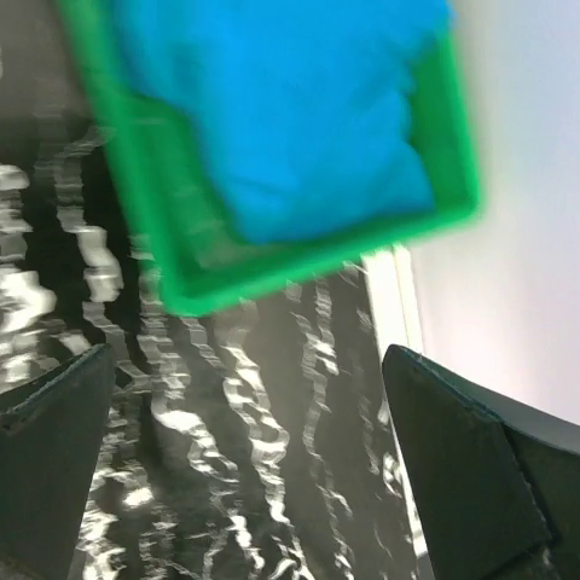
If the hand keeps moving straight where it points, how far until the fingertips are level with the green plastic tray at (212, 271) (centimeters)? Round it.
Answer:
14 centimeters
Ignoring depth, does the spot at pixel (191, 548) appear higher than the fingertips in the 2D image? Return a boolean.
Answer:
false
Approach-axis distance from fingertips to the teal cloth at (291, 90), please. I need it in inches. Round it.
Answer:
9 inches
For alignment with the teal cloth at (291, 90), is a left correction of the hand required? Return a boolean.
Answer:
false
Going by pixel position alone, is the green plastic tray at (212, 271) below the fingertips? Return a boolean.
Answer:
false
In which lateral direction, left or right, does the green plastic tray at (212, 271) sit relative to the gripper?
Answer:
left
